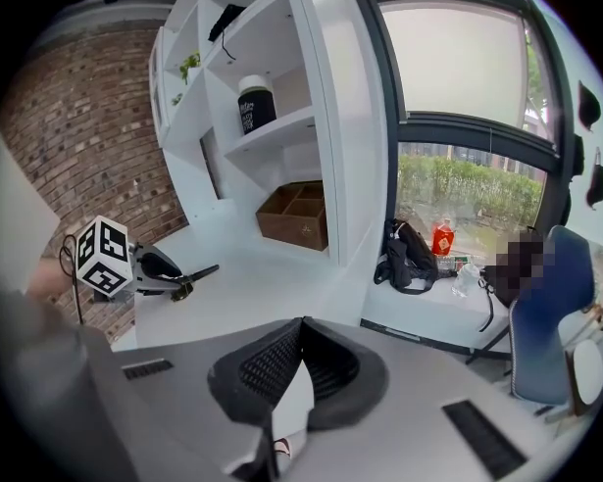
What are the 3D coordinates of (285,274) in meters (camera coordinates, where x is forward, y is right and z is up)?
(0.262, -0.028, -0.061)

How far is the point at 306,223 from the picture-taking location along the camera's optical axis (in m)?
0.276

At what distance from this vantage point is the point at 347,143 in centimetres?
17.4

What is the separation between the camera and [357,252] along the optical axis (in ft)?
0.959

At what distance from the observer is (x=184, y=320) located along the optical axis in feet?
0.657

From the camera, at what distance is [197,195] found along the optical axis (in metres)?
0.806

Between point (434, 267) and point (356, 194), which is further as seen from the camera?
point (434, 267)

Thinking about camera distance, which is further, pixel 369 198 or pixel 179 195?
pixel 179 195

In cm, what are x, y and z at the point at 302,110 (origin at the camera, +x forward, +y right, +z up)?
(15.9, 0.0, 17.3)

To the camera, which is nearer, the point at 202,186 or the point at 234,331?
the point at 234,331

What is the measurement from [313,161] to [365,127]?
0.310 m

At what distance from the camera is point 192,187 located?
771mm

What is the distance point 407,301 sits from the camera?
53.0 cm

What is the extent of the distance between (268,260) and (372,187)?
0.293 metres

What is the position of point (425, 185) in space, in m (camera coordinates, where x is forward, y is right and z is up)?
(0.560, 0.590, 0.270)

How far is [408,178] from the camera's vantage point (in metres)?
0.592

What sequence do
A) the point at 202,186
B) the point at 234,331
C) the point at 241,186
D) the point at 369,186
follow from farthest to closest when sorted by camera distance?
1. the point at 202,186
2. the point at 241,186
3. the point at 369,186
4. the point at 234,331

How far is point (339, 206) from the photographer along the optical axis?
0.675 ft

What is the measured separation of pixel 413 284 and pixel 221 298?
741mm

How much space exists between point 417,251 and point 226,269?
0.753 m

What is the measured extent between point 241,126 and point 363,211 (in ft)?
1.179

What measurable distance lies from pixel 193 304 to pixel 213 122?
39.6 cm

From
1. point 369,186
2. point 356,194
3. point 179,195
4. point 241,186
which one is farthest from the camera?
point 179,195
